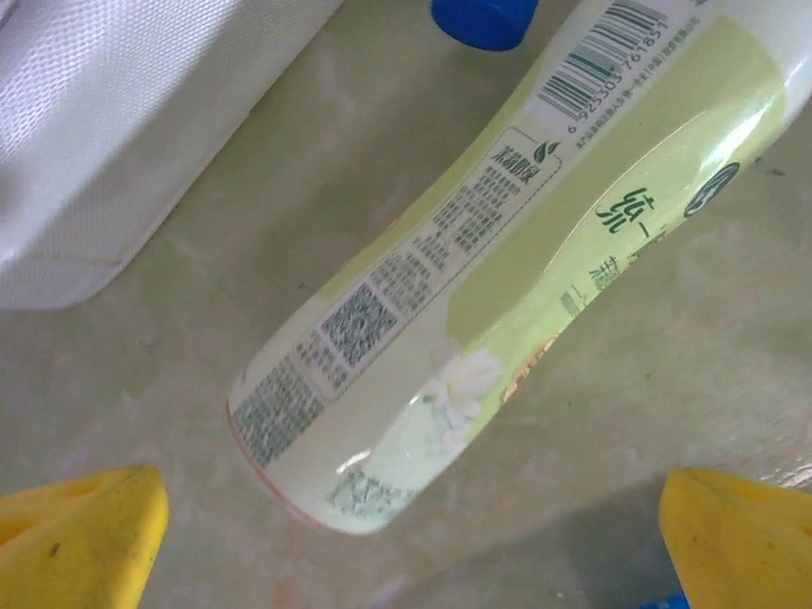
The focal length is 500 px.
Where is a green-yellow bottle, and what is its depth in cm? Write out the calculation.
Location: (508, 281)
Opposite edges: (457, 161), (594, 299)
Apparent span = √((594 − 457)² + (299 − 161)²) = 194 px
True span ≈ 5.1 cm
Distance from the camera = focal length × true span ÷ apparent span = 500 × 5.1 ÷ 194 = 13.1 cm
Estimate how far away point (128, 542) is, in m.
0.083
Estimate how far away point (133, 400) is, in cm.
20.6
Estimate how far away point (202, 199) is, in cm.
19.6
